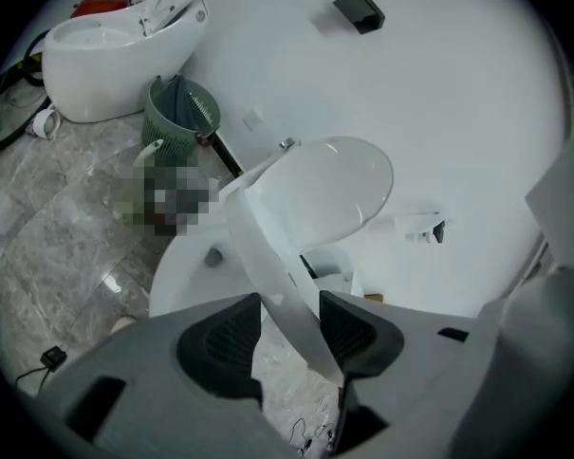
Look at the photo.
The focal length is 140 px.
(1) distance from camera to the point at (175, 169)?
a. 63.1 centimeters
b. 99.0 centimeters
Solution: a. 63.1 centimeters
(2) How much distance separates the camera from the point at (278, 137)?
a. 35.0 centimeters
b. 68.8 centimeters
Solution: b. 68.8 centimeters
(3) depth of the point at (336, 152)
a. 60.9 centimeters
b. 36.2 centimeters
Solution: b. 36.2 centimeters
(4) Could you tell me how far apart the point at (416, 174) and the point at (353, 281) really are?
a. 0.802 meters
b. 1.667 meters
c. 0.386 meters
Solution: a. 0.802 meters
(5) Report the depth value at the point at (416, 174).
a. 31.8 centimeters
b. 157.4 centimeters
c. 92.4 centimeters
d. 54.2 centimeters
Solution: d. 54.2 centimeters
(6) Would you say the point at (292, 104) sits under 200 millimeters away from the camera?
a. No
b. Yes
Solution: a. No
